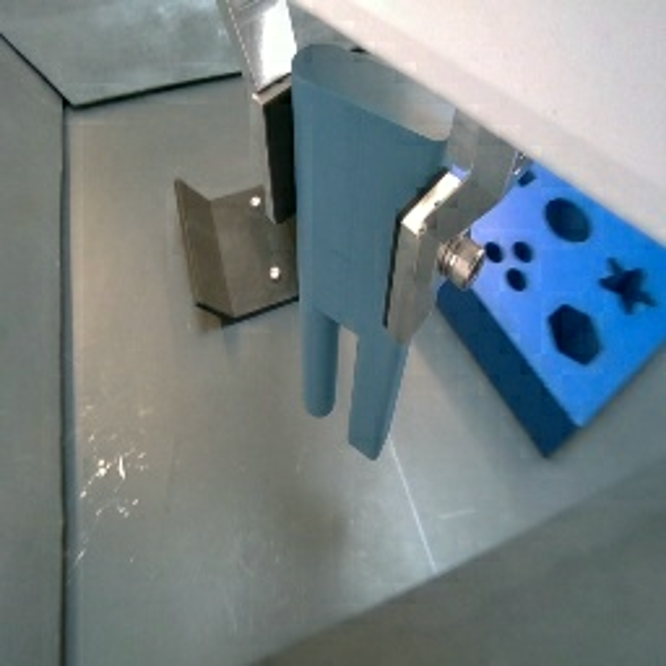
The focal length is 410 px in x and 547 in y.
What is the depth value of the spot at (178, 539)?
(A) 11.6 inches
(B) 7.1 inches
(A) 11.6 inches
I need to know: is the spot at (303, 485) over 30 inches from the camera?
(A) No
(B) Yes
(A) No
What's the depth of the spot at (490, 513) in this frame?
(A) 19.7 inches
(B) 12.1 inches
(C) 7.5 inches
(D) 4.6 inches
(B) 12.1 inches
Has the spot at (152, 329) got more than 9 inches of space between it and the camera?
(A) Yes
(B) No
(A) Yes
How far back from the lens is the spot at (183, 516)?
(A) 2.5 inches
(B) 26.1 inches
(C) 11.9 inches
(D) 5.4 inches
(C) 11.9 inches
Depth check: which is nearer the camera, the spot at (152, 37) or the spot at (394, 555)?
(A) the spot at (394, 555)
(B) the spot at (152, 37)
(A) the spot at (394, 555)
